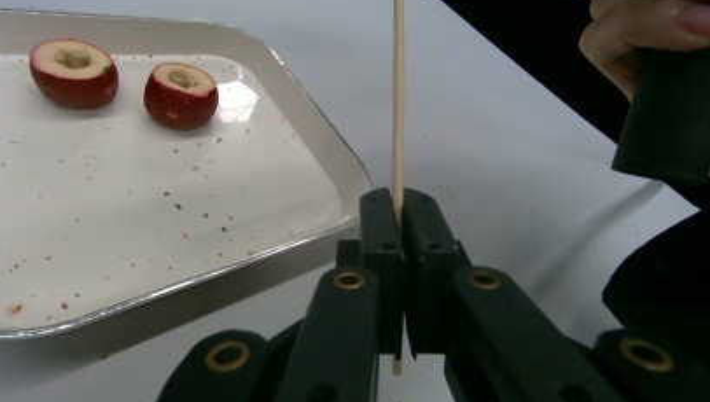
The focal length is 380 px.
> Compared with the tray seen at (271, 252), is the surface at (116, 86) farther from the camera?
yes
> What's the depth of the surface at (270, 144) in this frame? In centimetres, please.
19.1 cm
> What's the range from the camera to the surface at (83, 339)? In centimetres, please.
11.2 cm
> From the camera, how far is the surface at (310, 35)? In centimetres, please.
29.0 cm
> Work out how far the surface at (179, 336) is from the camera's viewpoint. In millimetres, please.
122 mm
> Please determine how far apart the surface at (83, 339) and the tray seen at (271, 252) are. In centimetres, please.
6.1 cm
